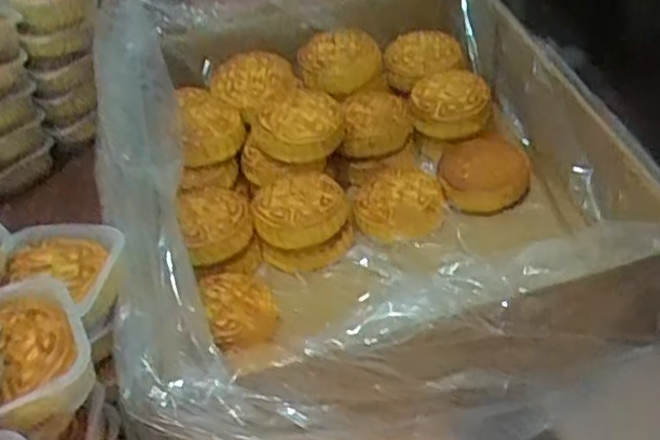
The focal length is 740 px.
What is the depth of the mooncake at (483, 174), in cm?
59.5
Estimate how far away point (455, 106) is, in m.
0.604
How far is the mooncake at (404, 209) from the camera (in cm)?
57.4
